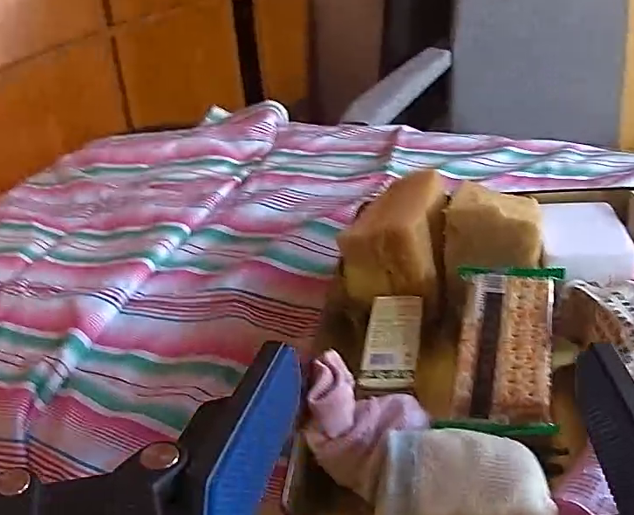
Prompt: Could you tell me how far apart the spot at (424,18) and the spot at (593,250) really are? Reply in plain English.
Response: 1.005 m or so.

Prompt: Could you tell me how far apart the spot at (606,41) and the spot at (167,30) really are? Reply in plain English.
Response: 0.888 m or so.

Prompt: Could you tell me how far apart the spot at (370,14) and the spot at (51,16) really are? Reply in plain English.
Response: 0.927 m or so.

Prompt: closest to cam between the spot at (51,16) and the spot at (370,14)? Reply in plain English.
Response: Going with the spot at (51,16).

Prompt: For this image, determine the depth of the spot at (424,18). Reply in plain English.
Response: 1.132 m.

Prompt: camera to the spot at (593,250) longer than camera to the spot at (167,30)? True or false?
Response: False.

Prompt: Does the spot at (297,489) fall at a range of less than 0.3 m from the camera? True or false?
Response: True.

Prompt: Is the spot at (606,41) out past 0.4 m from the camera? True or false?
Response: True.

